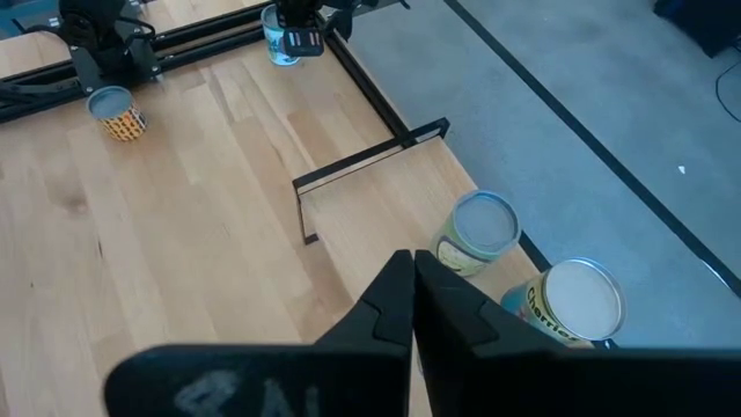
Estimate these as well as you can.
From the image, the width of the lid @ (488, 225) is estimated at 6.1 cm.
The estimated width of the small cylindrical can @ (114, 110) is 6.0 cm.
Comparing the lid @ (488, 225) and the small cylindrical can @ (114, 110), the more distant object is the small cylindrical can.
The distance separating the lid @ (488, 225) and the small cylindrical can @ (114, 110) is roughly 57.6 cm.
